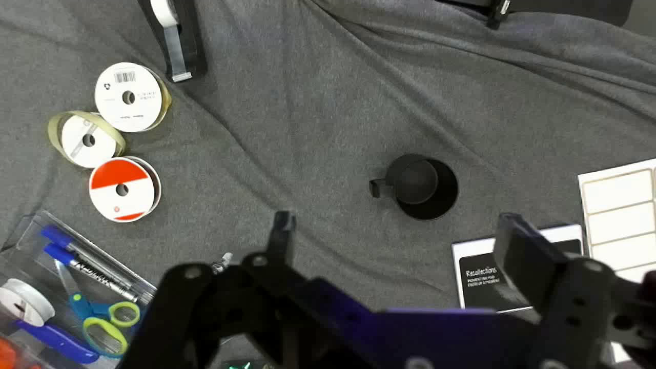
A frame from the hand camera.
If this photo were rotated 90 degrees clockwise, would the white spool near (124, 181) end up above or below the black cup?
Answer:
above
To slip past the white spool without contact, should the gripper travel along the right or left part of the frame?
Answer:
right
